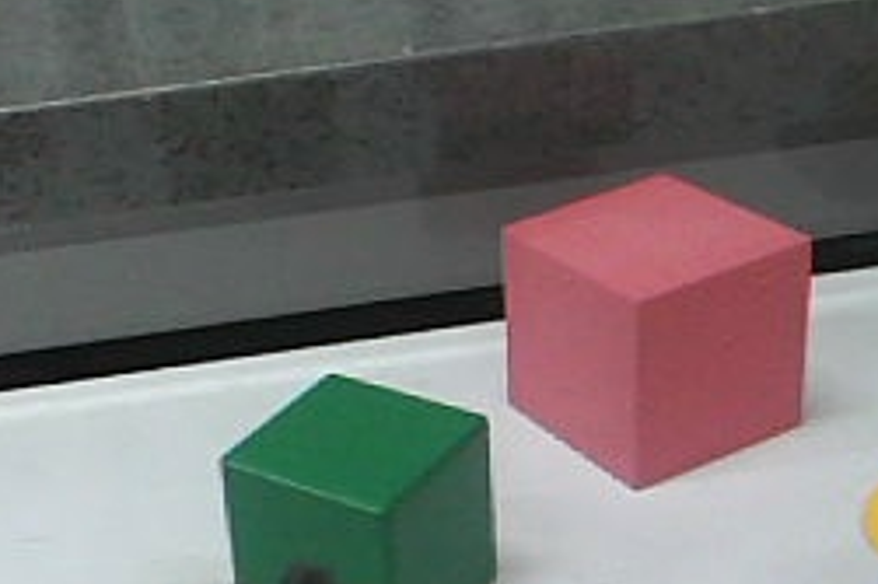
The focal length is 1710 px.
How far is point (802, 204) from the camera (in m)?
0.552
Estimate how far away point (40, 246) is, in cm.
53.7
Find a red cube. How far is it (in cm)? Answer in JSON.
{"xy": [655, 295], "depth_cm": 44.4}
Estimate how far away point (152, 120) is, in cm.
51.8
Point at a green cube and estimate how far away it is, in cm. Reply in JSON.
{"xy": [358, 480], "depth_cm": 39.9}
